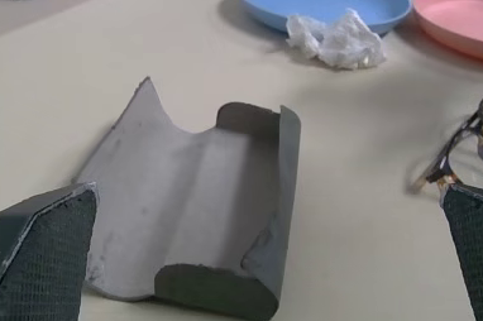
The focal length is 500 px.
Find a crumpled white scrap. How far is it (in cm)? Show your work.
Position in the image: (335, 39)
Endpoints: (290, 46), (378, 37)
Apparent span = sqrt((378 - 290)^2 + (46 - 37)^2) = 88 px
Real span ≈ 8.1 cm
Distance from the camera = focal length * real span / apparent span = 500 * 8.1 / 88 = 46.0 cm
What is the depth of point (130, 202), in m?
0.288
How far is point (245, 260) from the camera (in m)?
0.215
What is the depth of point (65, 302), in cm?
8.4
